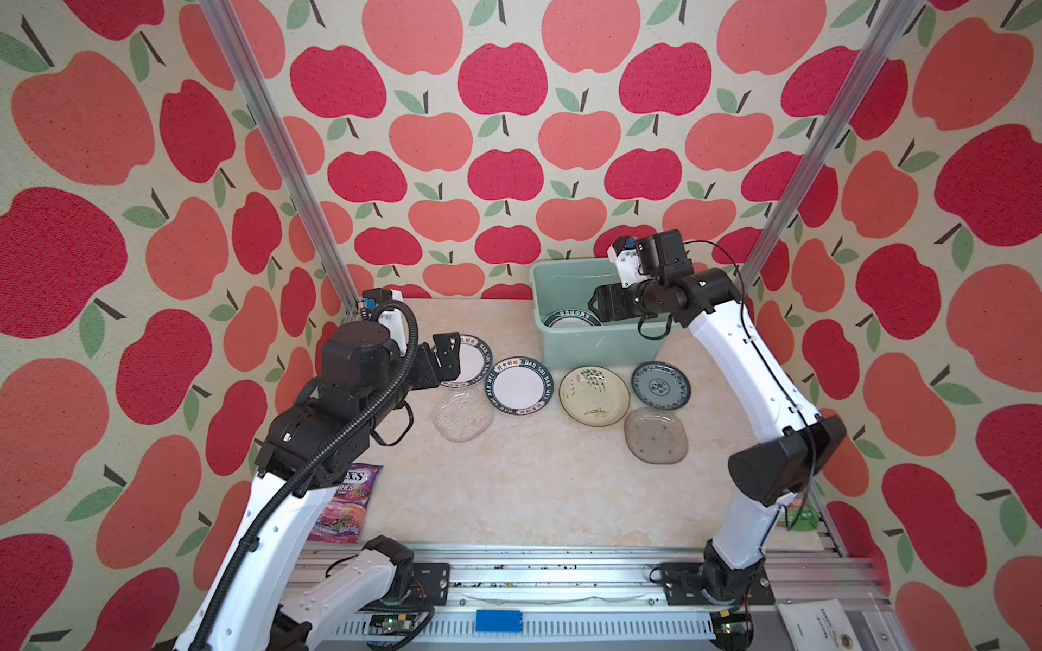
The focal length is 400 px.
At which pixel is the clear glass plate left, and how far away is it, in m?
(468, 413), 0.991 m
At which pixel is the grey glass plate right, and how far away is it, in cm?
(653, 434), 95.5 cm
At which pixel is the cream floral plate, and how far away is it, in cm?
(596, 396), 101.6 cm
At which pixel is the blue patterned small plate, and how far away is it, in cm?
(659, 383), 104.2 cm
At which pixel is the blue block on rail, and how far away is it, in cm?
(506, 620), 72.4 cm
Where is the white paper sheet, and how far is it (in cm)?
(816, 625), 69.8 cm
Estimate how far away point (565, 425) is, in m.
0.968
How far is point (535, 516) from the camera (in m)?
0.843
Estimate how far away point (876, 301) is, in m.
0.768
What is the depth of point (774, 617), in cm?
72.9
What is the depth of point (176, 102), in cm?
62.8
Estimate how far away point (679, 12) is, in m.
0.747
